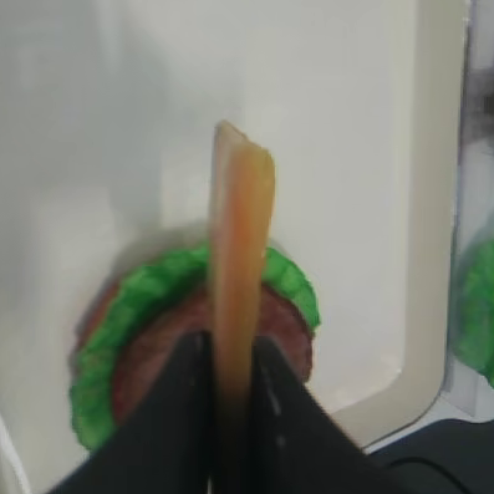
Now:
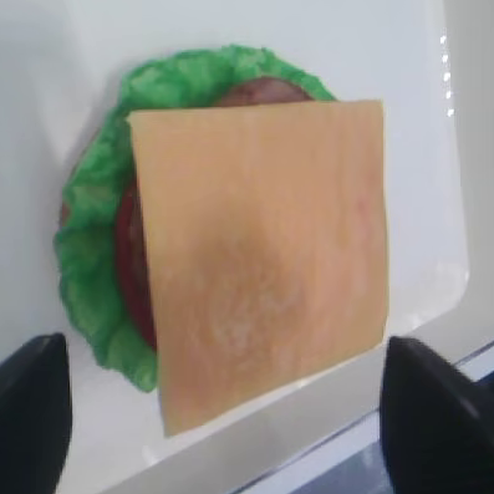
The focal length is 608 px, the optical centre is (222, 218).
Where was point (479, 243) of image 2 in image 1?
[414, 341]
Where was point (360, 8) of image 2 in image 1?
[328, 175]
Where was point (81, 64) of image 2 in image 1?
[95, 244]
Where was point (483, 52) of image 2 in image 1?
[431, 207]
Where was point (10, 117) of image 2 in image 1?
[40, 286]
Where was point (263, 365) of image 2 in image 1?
hidden
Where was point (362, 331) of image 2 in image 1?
hidden
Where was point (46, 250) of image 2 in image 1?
[60, 370]
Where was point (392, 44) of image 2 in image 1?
[354, 198]
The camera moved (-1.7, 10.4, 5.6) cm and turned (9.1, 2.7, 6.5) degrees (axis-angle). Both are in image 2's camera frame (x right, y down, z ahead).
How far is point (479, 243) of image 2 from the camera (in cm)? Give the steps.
In image 1: (414, 341)
Lens distortion: small
Corrected for the turn = (414, 341) rotated by (-9.1, -2.7, -6.5) degrees = (409, 421)
Parallax in y = 421 − 243 = 178 px
Pixels from centre = 421 − 218 = 203 px
Depth = (focal length × move down − pixels from centre × move ahead) / parallax = (608 × 10.4 − 203 × 5.6) / 178 = (6323.2 − 1136.8) / 178 = 5186.4 / 178 = 29.1 cm
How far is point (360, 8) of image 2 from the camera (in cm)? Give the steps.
In image 1: (328, 175)
Lens distortion: small
Corrected for the turn = (328, 175) rotated by (-9.1, -2.7, -6.5) degrees = (299, 261)
Parallax in y = 261 − 8 = 253 px
Pixels from centre = 261 − 218 = 43 px
Depth = (focal length × move down − pixels from centre × move ahead) / parallax = (608 × 10.4 − 43 × 5.6) / 253 = (6323.2 − 240.8) / 253 = 6082.4 / 253 = 24.0 cm
